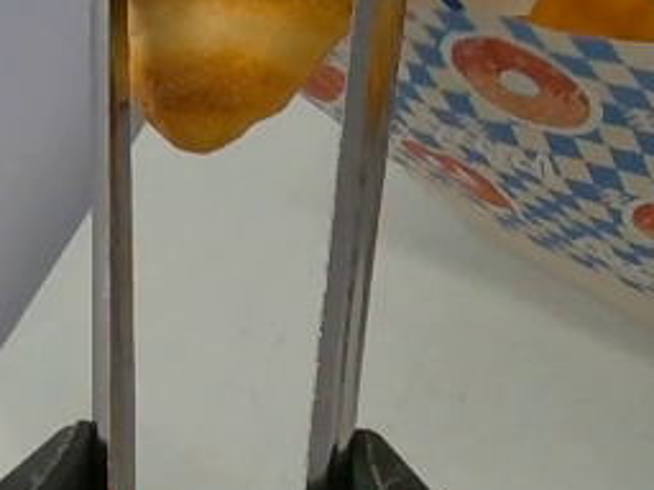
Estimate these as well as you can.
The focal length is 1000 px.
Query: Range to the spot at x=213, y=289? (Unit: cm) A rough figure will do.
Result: It's roughly 70 centimeters from the lens.
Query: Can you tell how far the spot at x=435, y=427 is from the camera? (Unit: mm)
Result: The spot at x=435, y=427 sits about 547 millimeters away.
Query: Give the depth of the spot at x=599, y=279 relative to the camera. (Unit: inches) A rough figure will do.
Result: It's roughly 18 inches from the lens.
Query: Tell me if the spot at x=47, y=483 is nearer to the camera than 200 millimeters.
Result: Yes.
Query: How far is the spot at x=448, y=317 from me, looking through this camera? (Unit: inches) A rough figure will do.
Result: 23 inches.
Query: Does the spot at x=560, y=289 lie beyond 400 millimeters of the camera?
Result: Yes.
